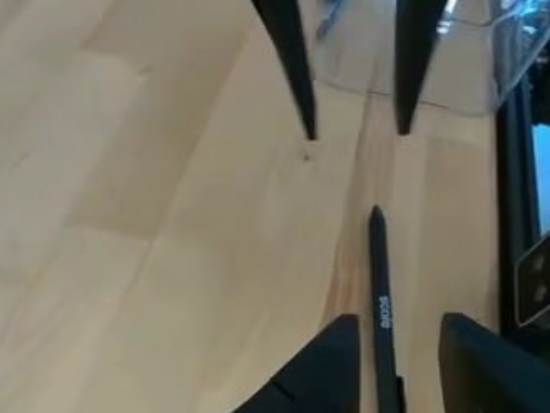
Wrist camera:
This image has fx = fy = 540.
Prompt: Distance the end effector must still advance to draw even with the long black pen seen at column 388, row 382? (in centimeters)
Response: 12.9 cm or so.

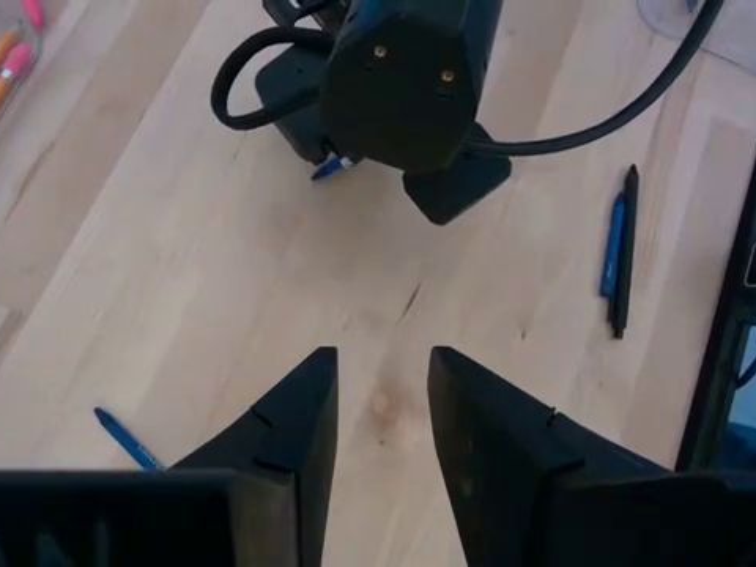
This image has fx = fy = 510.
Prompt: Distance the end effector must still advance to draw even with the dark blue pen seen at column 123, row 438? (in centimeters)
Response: 18.6 cm or so.

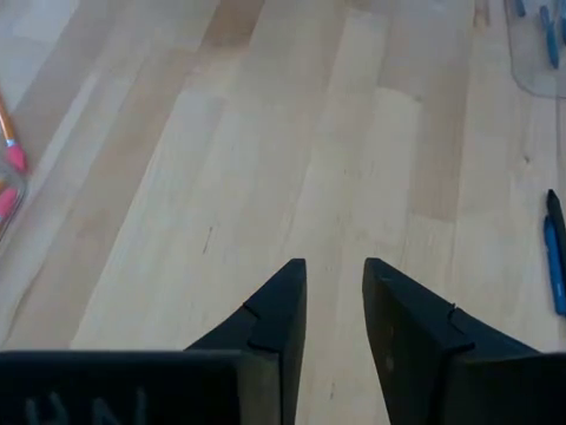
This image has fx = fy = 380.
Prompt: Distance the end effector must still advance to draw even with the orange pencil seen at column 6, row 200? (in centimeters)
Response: 21.0 cm or so.

